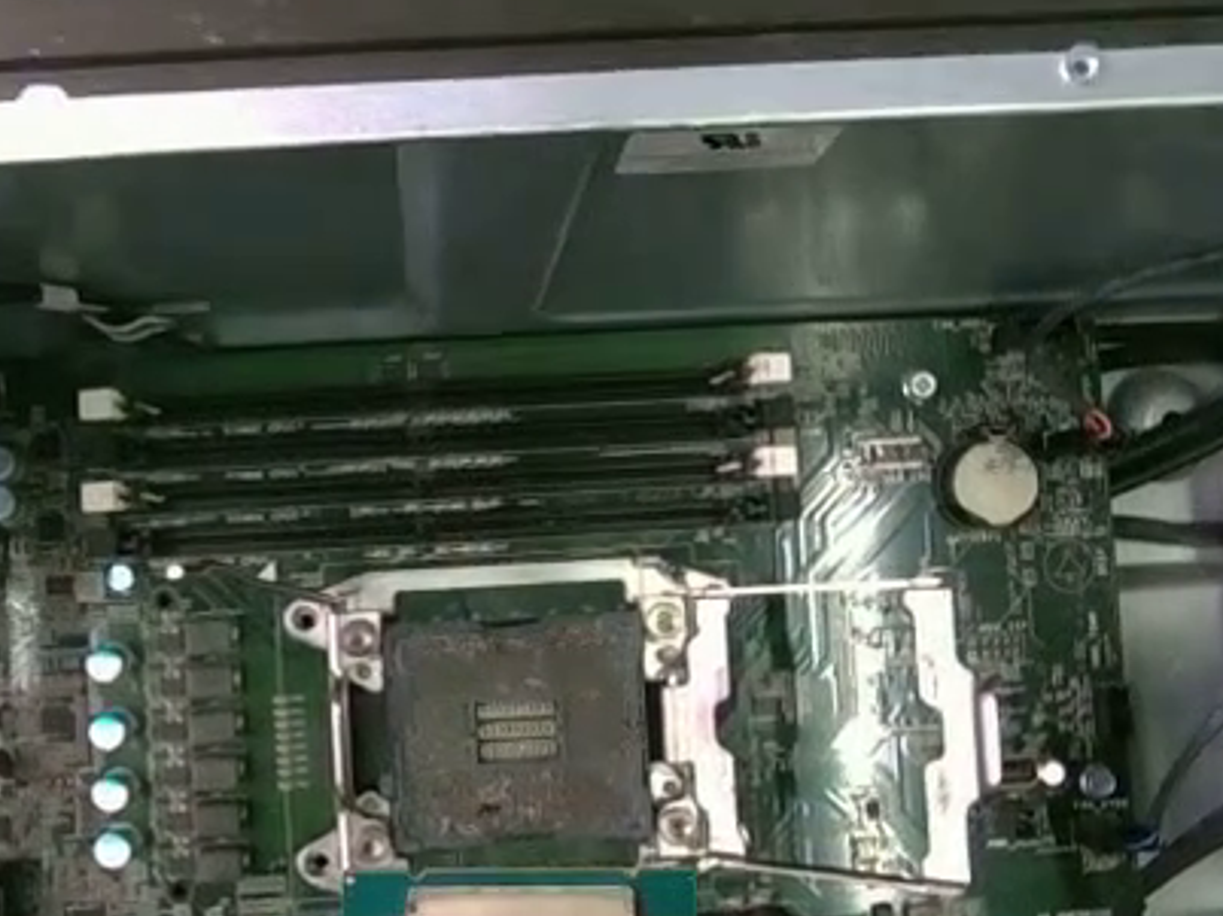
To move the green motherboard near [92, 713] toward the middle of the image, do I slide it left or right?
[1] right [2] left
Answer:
1
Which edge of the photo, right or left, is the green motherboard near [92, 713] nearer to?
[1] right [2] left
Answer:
2
